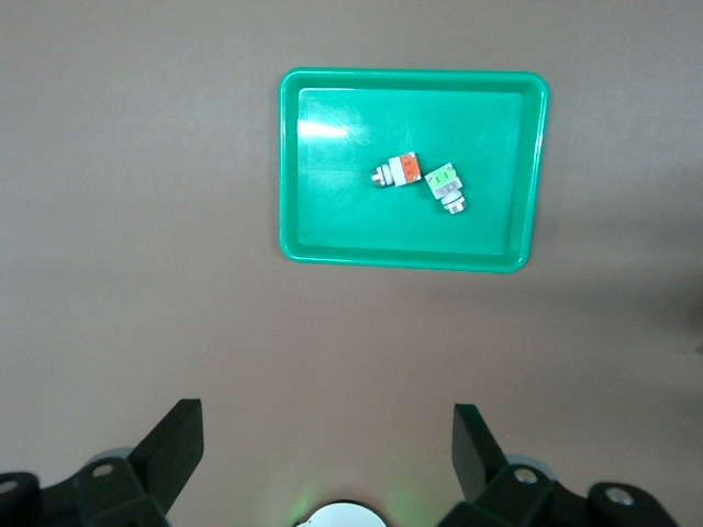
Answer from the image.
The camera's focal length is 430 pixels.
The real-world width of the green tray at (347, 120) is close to 335 mm.
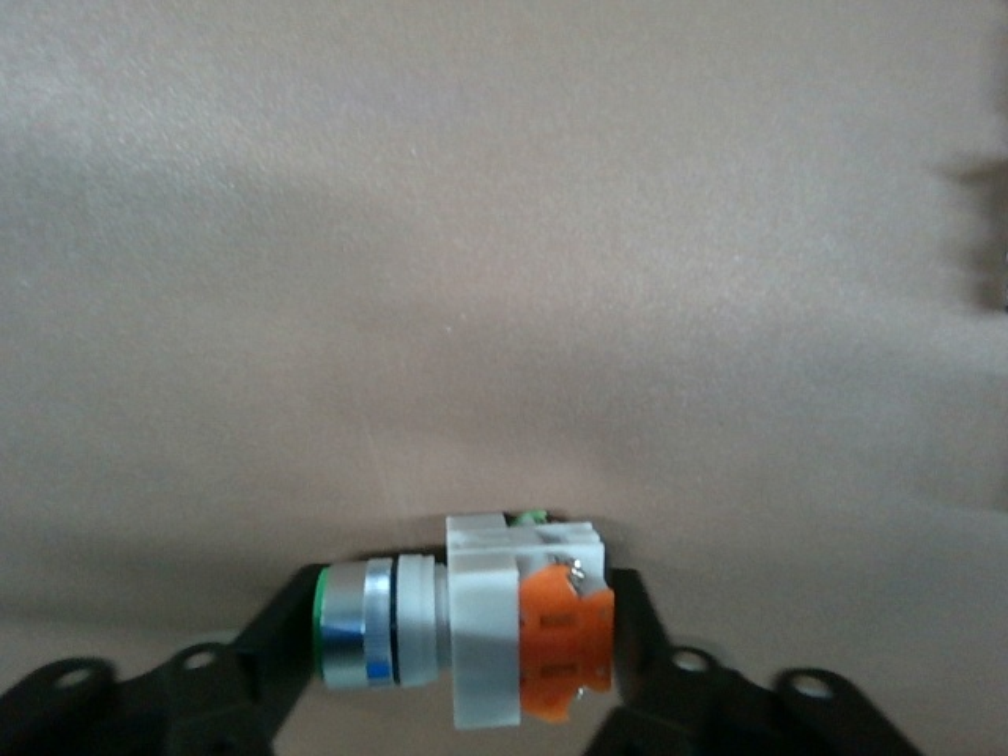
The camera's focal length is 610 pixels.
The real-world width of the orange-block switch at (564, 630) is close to 19 mm.
